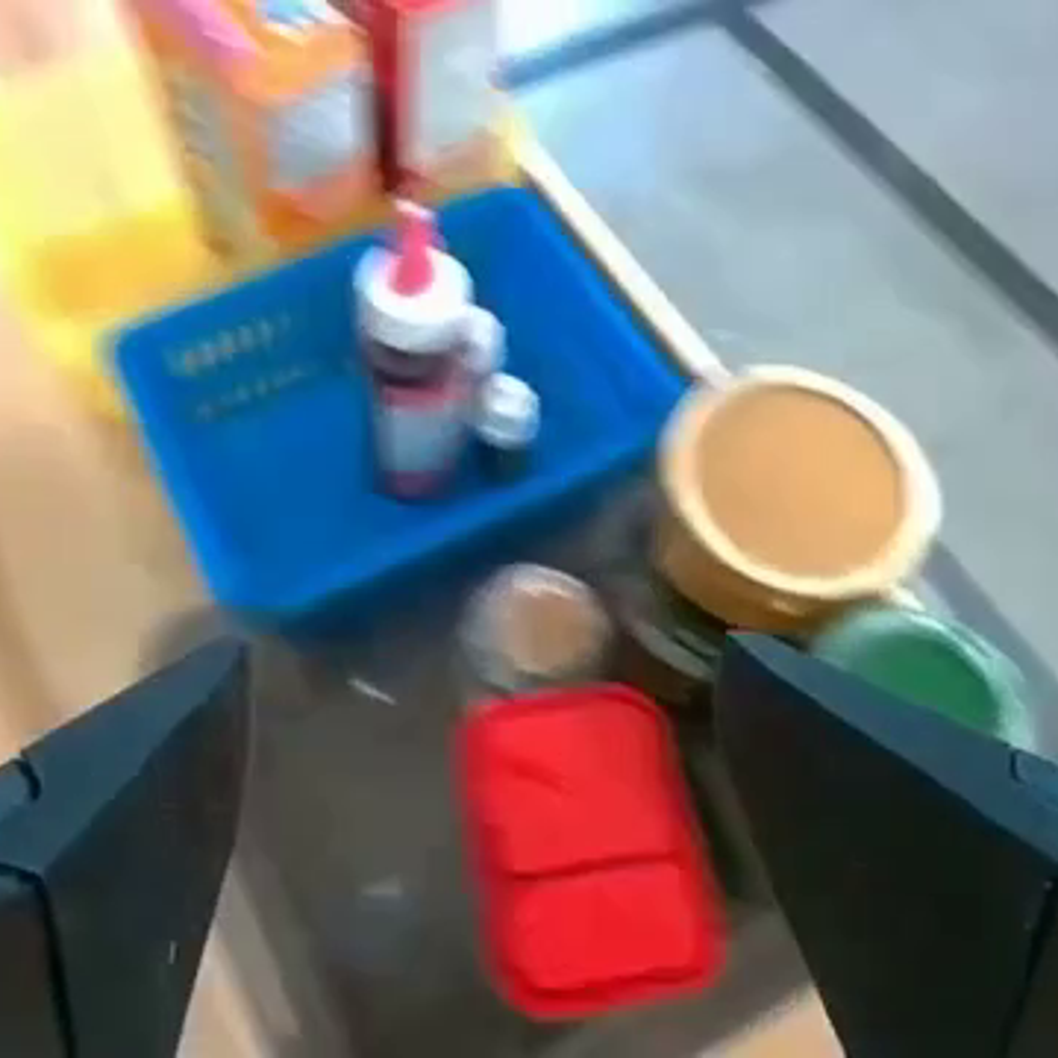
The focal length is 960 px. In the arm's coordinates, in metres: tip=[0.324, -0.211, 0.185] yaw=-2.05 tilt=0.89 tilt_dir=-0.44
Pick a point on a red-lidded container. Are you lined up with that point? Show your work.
Red-lidded container: pixel (601, 906)
Spot straight below the gripper: (485, 873)
Offset right in the picture: about 0.023 m
Offset up in the picture: about -0.008 m
Picture right, in the arm's axes = (cos(yaw), sin(yaw)) = (cos(-2.05), sin(-2.05)) = (-0.461, -0.887)
Picture up, in the arm's axes = (-sin(yaw), cos(yaw)) = (0.887, -0.461)
Move = offset right * picture right + offset up * picture up = 0.023 * (-0.461, -0.887) + (-0.008) * (0.887, -0.461) = (-0.018, -0.017) m
Target = tip + move = (0.324, -0.211) + (-0.018, -0.017) = (0.306, -0.228) m
Length of the move = sqrt((-0.018)^2 + (-0.017)^2) = 0.025 m
Lined up (within 0.02 m)? 0.025 >= 0.02, so no
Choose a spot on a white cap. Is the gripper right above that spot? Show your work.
White cap: pixel (509, 398)
Spot straight below the gripper: (485, 873)
Offset right in the picture: about 0.013 m
Offset up in the picture: about 0.151 m
Picture right, in the arm's axes = (cos(yaw), sin(yaw)) = (cos(-2.05), sin(-2.05)) = (-0.461, -0.887)
Picture up, in the arm's axes = (-sin(yaw), cos(yaw)) = (0.887, -0.461)
Move = offset right * picture right + offset up * picture up = 0.013 * (-0.461, -0.887) + 0.151 * (0.887, -0.461) = (0.128, -0.081) m
Target = tip + move = (0.324, -0.211) + (0.128, -0.081) = (0.452, -0.292) m
Length of the move = sqrt(0.128^2 + (-0.081)^2) = 0.151 m
Lined up (within 0.02 m)? 0.151 >= 0.02, so no
